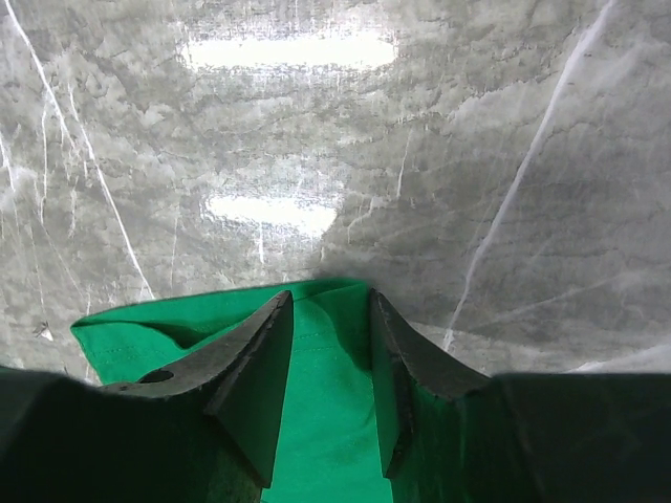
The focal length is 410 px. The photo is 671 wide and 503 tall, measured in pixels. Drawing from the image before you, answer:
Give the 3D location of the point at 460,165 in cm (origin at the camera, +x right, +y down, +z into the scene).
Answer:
(3.4, -2.5, 12.1)

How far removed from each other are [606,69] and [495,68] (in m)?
0.026

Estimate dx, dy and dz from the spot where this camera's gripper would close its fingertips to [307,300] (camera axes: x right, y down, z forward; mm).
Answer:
(-8, 1, 7)

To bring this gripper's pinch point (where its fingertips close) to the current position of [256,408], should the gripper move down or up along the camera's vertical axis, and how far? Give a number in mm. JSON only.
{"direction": "down", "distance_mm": 18}

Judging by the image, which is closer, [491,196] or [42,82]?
[491,196]

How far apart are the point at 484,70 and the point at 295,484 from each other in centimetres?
20.0

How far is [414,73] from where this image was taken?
11.4 cm

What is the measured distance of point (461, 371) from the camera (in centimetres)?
7.8

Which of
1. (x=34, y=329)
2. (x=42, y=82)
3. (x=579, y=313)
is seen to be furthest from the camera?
(x=34, y=329)

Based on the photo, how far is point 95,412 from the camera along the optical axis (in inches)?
1.58

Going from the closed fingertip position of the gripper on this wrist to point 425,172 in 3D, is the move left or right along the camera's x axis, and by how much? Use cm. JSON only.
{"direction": "right", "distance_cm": 3.0}

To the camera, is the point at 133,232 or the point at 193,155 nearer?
the point at 193,155

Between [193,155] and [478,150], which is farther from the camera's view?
[193,155]

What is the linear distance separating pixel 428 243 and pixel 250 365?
7.2 centimetres

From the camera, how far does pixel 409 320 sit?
150 millimetres

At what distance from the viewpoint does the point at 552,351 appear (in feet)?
0.455

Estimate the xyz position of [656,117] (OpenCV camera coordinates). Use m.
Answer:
(0.078, -0.033, 0.102)

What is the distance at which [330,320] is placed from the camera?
15.6 centimetres

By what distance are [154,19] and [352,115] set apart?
7.1 cm

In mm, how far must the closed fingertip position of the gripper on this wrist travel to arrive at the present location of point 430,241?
42

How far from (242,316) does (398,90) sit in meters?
0.109

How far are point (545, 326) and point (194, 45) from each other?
0.476 feet

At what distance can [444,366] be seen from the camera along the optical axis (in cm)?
8.1

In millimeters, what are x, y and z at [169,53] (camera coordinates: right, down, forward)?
(-57, -64, 133)

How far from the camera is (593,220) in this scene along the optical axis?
4.58 inches

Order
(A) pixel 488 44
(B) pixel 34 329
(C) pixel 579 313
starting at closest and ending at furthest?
1. (A) pixel 488 44
2. (C) pixel 579 313
3. (B) pixel 34 329

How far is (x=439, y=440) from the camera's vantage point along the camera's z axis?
0.052 meters
